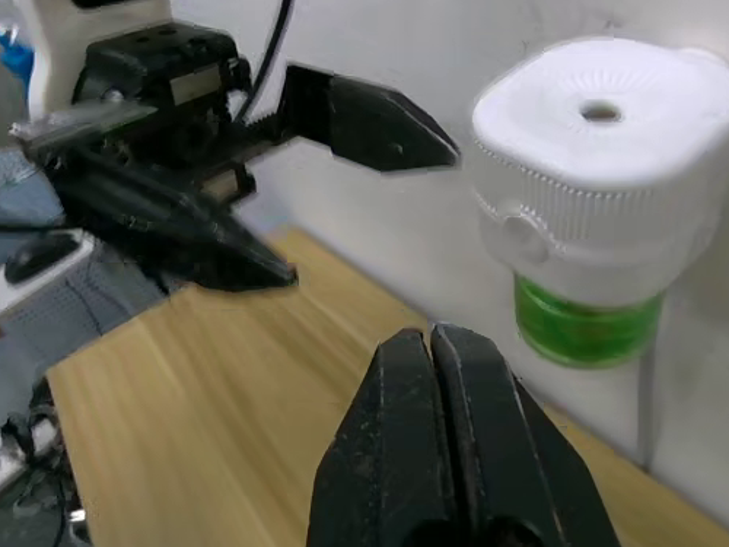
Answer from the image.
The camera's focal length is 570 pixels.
Tell me the distance between the camera and the spot at (83, 382).
A: 0.139 meters B: 0.272 meters C: 0.532 meters
Answer: C
The spot at (589, 431) — depth?
A: 0.363 meters B: 0.226 meters
Answer: A
Is the camera closer to the spot at (658, 496) than to the spot at (417, 444)?
A: No B: Yes
Answer: A
In three-dimensional space, how far apart are the spot at (257, 132) and the spot at (658, 496)?
A: 0.279 meters B: 0.419 meters
Answer: A
